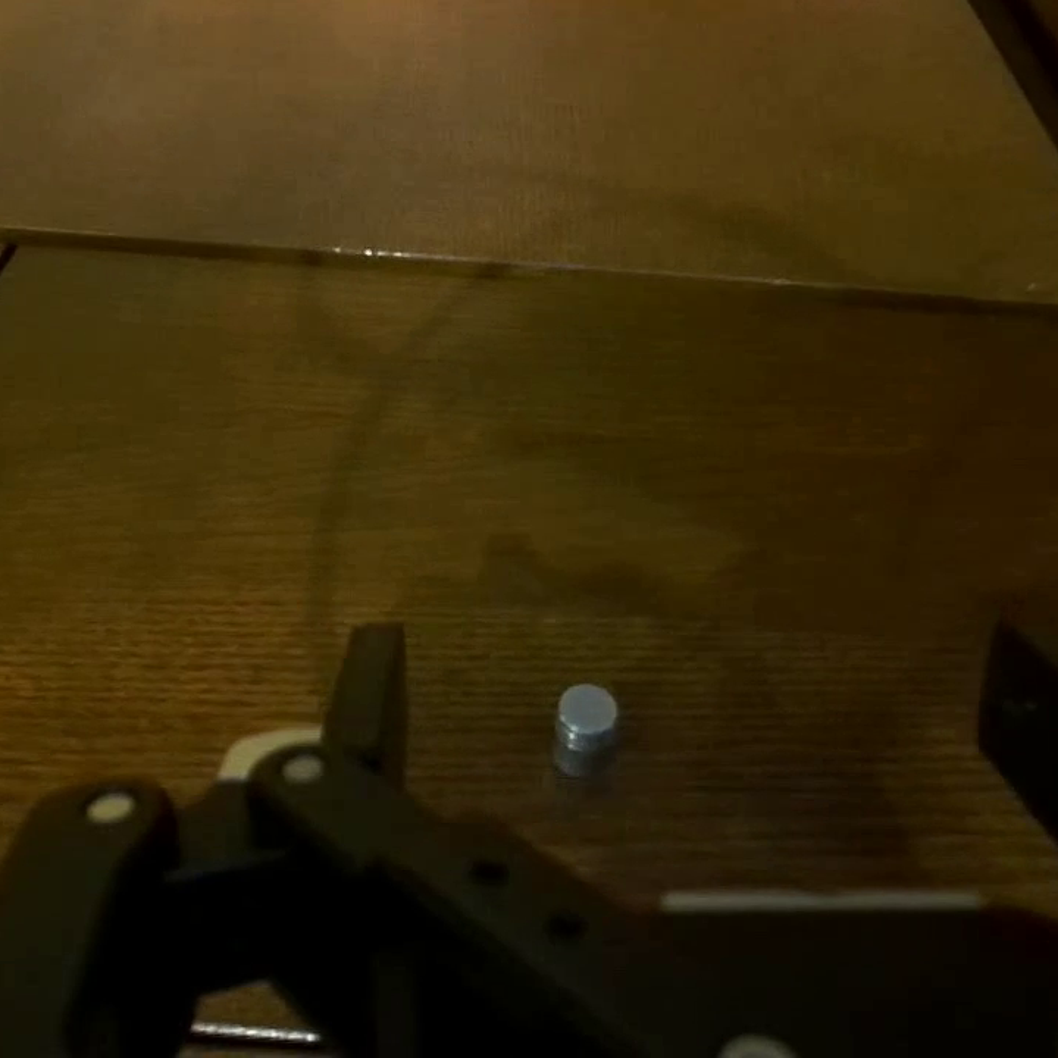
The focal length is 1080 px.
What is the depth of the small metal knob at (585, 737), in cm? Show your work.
Real size ≈ 1.8 cm
Edges: (582, 775), (590, 685)
Apparent size = √((590 - 582)² + (775 - 685)²) = 90 px
Depth = focal length · real size / apparent size = 1080 · 1.8 / 90 = 21.6 cm
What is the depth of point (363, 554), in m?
0.248
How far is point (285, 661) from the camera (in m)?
0.228
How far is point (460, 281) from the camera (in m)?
0.324
